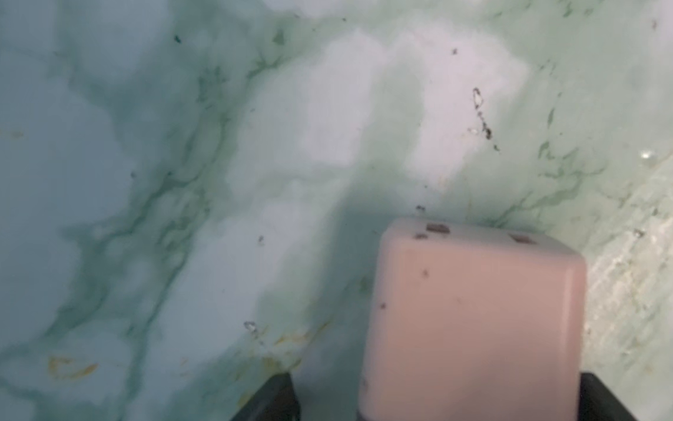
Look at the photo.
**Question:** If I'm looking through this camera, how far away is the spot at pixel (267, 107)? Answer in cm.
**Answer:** About 9.9 centimetres.

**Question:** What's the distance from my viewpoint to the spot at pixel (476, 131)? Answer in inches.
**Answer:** About 3.5 inches.

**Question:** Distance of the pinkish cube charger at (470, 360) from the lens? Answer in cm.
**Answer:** About 6.9 centimetres.

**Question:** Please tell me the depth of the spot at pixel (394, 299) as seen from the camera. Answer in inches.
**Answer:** About 2.8 inches.

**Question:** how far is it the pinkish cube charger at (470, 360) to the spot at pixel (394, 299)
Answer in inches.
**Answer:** About 0.7 inches.

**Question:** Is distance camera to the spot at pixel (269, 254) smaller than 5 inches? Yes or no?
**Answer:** Yes.

